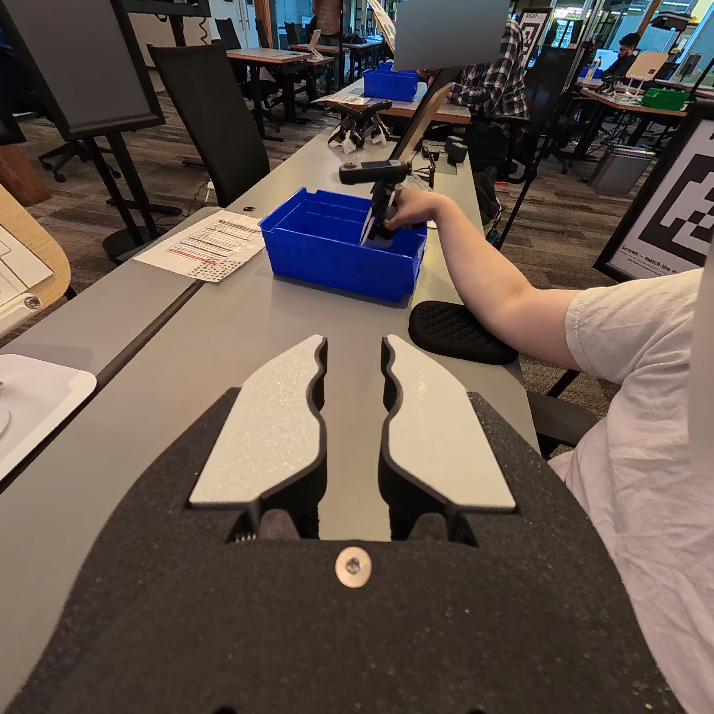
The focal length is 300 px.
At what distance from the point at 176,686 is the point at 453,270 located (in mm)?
553

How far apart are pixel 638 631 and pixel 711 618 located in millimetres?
303

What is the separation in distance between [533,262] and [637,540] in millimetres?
2331

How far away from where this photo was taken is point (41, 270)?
315mm

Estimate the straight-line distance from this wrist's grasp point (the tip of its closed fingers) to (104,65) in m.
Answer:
0.974

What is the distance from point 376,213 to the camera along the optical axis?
57.0 centimetres

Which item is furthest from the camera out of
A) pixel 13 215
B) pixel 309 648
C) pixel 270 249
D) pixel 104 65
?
pixel 104 65

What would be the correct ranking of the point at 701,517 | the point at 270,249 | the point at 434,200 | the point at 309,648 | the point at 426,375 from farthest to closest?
the point at 270,249 > the point at 434,200 > the point at 701,517 > the point at 426,375 > the point at 309,648

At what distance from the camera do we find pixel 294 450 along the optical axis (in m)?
0.074

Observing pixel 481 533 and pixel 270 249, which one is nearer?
pixel 481 533

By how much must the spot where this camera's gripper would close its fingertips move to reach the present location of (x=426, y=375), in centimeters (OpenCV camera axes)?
(2.5, 1.4, -4.3)

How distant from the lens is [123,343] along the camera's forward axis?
1.482 feet

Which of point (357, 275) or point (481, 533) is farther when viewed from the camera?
point (357, 275)

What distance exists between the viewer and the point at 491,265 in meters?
0.484

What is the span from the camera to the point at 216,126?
107.0 centimetres

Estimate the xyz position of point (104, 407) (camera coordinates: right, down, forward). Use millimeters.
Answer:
(-319, 64, 378)

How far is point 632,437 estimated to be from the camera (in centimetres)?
30.0

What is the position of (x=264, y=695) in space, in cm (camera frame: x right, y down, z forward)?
(-1.1, 4.2, 3.7)

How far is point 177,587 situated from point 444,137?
7.129ft

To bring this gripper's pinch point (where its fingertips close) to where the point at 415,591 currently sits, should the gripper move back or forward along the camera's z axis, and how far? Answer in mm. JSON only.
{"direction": "back", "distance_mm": 98}

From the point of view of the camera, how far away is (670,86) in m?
3.847

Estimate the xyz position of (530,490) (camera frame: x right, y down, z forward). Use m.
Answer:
(0.038, 0.030, 0.066)

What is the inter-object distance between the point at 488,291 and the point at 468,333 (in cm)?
7.4

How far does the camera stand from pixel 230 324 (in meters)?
0.499

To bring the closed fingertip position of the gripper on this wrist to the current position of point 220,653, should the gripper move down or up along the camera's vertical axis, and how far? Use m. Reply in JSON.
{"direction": "down", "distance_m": 0.048}

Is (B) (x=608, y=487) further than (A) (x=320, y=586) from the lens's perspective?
Yes

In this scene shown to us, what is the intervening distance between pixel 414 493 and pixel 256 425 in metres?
0.044
